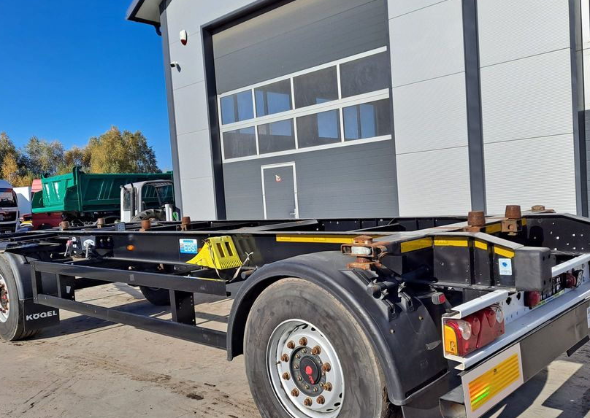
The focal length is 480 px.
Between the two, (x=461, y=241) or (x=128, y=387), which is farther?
(x=128, y=387)

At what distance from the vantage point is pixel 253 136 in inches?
434

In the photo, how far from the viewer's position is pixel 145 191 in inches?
762

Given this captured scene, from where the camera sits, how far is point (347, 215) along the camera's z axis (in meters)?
9.24

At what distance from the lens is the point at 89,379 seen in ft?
14.3

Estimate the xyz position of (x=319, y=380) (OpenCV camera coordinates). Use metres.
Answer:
(0.13, 0.92, 2.58)

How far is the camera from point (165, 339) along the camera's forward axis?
5.53m

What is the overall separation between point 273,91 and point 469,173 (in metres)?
5.05

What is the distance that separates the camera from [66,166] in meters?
61.3

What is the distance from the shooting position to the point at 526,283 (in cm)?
226

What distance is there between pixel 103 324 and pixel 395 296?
5.27m

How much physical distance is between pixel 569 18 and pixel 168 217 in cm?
718

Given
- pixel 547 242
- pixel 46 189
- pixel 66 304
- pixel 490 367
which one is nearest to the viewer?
pixel 490 367

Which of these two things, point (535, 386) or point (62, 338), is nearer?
point (535, 386)

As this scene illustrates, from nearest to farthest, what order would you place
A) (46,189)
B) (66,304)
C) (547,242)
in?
(547,242) → (66,304) → (46,189)

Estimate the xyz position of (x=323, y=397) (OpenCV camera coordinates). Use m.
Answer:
(0.15, 1.01, 2.58)

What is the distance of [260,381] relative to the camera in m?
2.86

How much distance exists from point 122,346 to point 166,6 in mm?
9974

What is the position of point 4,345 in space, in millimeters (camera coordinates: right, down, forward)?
(-3400, 1600, 5678)

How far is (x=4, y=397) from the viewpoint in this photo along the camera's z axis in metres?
4.09

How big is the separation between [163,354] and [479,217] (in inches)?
139

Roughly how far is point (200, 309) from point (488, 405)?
5059 millimetres

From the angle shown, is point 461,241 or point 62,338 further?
point 62,338
